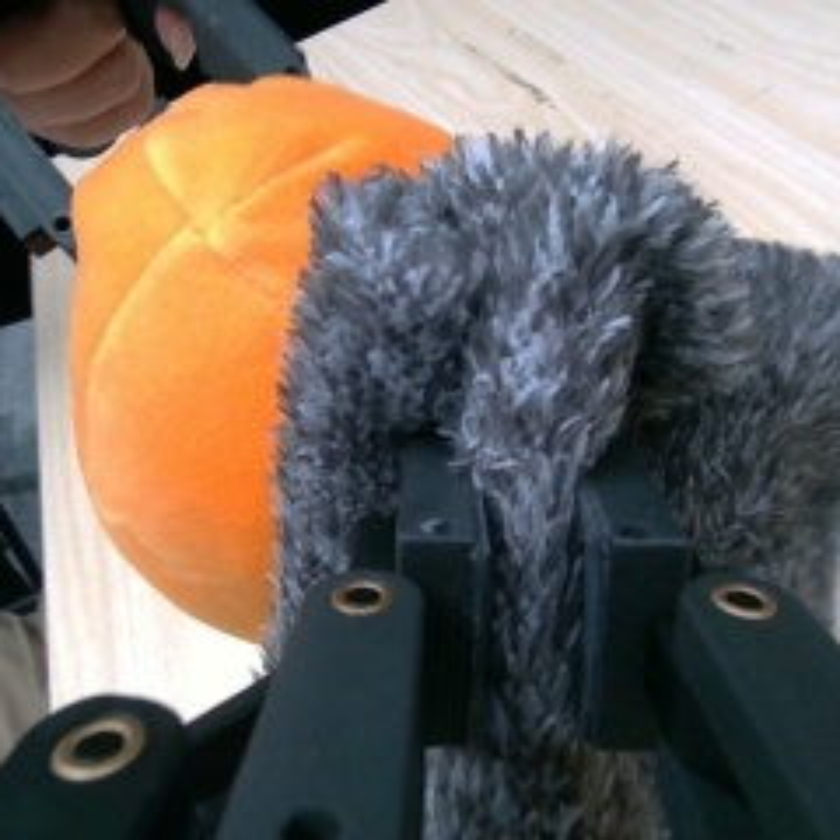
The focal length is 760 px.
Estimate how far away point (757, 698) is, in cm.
5.7
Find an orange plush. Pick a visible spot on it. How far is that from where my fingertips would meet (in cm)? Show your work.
Where the fingertips would meet: at (493, 464), depth ~ 11.2 cm
Orange plush: at (180, 299), depth ~ 12.7 cm
Ahead = object depth - fingertip depth = 12.7 - 11.2 = 1.5 cm
Right of the fingertips ~ -5.1 cm
Down from the fingertips ~ -2.7 cm
Distance = sqrt(ahead**2 + right**2 + down**2) = sqrt(1.5**2 + (-5.1)**2 + (-2.7)**2) = 6.0 cm
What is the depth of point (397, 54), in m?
0.441
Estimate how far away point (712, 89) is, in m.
0.331
